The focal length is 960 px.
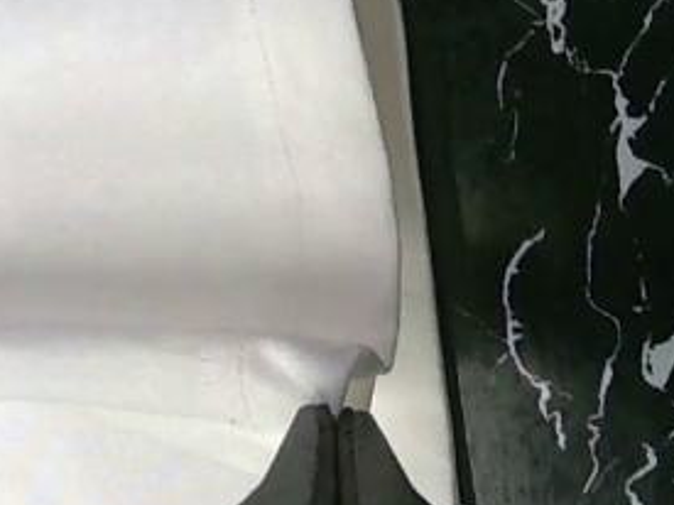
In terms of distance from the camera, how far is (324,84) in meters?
0.165

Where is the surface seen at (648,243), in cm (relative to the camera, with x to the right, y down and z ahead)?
(5.2, -0.1, 16.1)

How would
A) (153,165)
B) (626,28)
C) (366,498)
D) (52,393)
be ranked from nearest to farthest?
1. (366,498)
2. (626,28)
3. (153,165)
4. (52,393)

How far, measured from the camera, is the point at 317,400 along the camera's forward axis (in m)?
0.157

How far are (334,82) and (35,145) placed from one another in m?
0.071

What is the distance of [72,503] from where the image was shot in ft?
0.754

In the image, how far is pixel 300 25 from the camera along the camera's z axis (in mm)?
163

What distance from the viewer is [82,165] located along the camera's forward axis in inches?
7.68

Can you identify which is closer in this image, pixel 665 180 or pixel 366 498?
pixel 366 498

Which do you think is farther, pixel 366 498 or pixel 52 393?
pixel 52 393

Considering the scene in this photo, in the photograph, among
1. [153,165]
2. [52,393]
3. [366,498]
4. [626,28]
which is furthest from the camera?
[52,393]

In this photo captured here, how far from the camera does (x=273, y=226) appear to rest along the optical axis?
18.1 cm

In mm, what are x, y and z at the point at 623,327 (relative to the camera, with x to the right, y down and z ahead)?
(50, 13, 165)

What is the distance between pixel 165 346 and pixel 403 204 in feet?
0.178

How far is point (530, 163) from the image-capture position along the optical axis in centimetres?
16.7

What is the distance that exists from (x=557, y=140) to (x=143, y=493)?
0.124 meters

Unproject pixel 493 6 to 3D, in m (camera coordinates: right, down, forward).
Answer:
(0.027, -0.042, 0.165)

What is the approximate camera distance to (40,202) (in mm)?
203

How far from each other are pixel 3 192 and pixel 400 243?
8.9 cm

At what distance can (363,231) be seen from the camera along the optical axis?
0.171 m

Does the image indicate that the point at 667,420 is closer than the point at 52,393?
Yes

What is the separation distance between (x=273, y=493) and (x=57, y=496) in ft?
0.470

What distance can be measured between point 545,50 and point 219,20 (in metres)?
0.056
